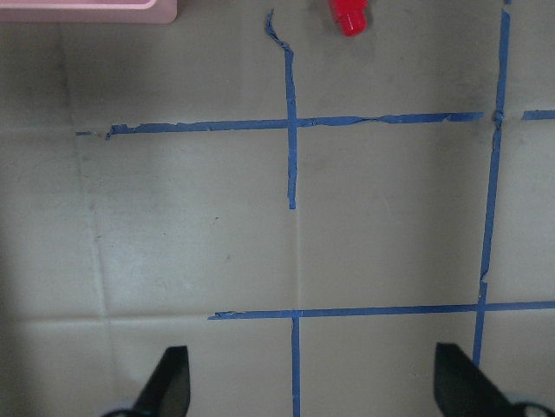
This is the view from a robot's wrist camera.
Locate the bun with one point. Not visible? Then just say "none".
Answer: none
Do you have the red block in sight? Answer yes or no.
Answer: yes
